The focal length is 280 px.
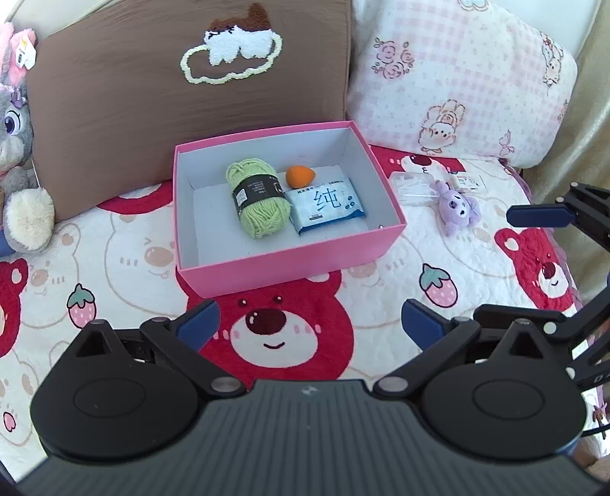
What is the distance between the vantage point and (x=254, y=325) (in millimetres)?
373

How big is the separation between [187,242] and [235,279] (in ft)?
0.286

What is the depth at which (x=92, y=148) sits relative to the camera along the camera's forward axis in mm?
365

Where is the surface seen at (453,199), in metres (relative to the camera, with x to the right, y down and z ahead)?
(0.268, -0.066, 0.474)

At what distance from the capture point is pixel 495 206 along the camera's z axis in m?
0.524

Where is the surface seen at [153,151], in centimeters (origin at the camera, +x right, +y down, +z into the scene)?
(-25.5, -13.9, 41.0)

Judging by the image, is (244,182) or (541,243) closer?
(244,182)

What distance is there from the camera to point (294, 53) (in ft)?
1.202

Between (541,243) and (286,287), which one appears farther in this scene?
(541,243)

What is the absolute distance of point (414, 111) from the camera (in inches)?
19.21

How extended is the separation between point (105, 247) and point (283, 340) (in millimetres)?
343

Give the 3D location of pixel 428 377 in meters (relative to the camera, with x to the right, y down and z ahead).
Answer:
(0.030, 0.036, 0.060)

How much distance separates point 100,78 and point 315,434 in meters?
0.528

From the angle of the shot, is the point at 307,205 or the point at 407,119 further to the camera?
the point at 407,119

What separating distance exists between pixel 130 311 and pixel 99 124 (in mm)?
308

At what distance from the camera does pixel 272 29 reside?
1.102 ft

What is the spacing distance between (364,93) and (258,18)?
0.774 feet

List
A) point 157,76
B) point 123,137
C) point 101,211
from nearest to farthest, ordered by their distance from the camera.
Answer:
point 157,76 → point 123,137 → point 101,211

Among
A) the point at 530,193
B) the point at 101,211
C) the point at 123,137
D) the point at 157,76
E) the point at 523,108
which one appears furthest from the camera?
the point at 530,193

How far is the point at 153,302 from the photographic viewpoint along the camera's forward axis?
37.4 centimetres

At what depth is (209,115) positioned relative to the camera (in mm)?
399

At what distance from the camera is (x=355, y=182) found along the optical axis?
0.486 metres

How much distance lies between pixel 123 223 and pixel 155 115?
0.647 feet
